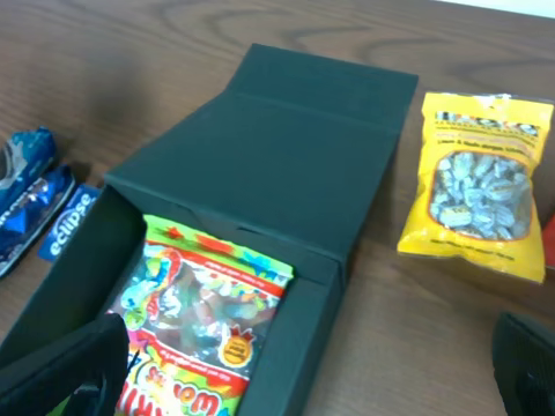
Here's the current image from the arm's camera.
How far does the spot at (135,210) sit from the spot at (519,303) in inches?
13.0 inches.
How far does the spot at (242,213) sit from the spot at (502,168) in inches?
8.7 inches.
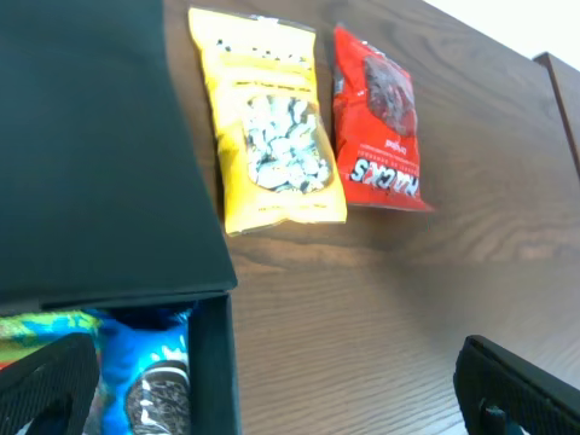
How far does the spot at (418,213) sit from the spot at (509,140) in inches?
10.6 inches.
How far does the spot at (551,29) sit from the spot at (99,126) in inches?
31.1 inches.
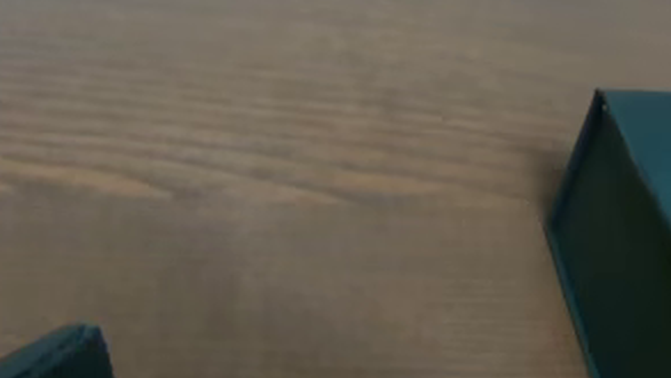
How far does the spot at (626,37) sit from the spot at (282,85) in inches?
8.9 inches.
How far does the spot at (539,232) sit from the spot at (291,134) in inches?
4.9 inches.
